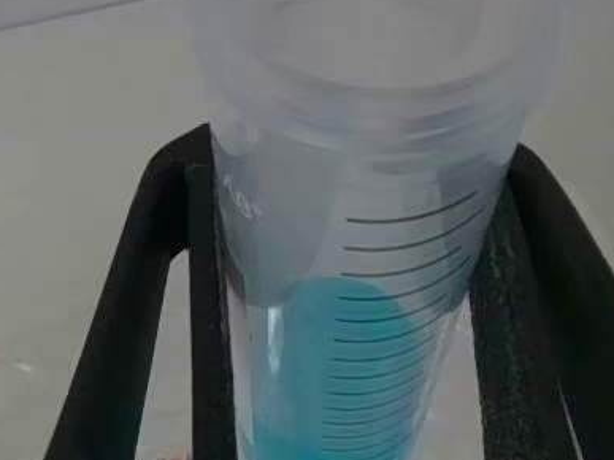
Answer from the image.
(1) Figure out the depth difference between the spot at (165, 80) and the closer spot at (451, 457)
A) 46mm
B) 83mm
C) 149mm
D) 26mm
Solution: B
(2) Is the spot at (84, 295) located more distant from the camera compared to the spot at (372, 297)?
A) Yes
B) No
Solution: A
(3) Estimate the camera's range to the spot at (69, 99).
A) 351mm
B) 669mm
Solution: A
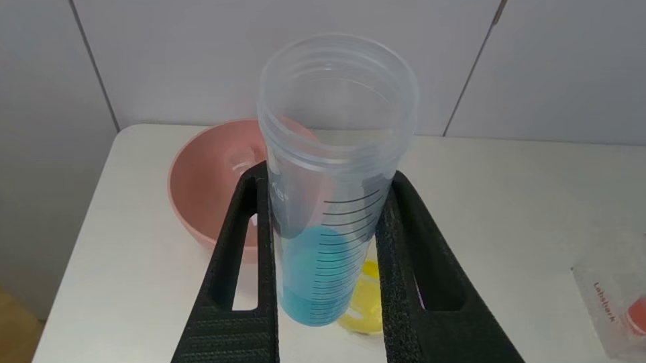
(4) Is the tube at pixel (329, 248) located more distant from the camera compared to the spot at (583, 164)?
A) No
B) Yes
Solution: A
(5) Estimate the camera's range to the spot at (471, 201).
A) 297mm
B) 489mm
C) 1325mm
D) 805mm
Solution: B
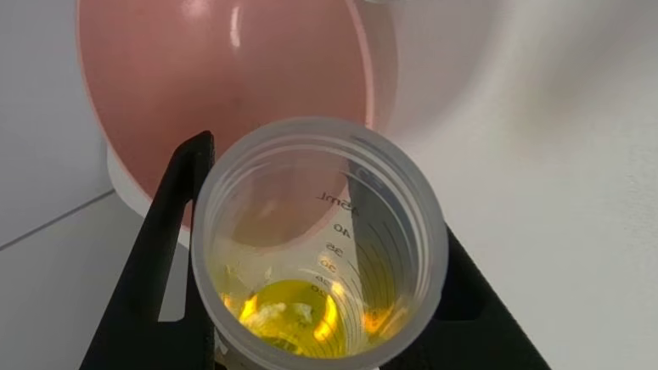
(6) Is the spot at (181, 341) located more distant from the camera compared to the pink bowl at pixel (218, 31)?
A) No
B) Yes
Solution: A
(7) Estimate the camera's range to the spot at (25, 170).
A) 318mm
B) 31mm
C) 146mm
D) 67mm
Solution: A
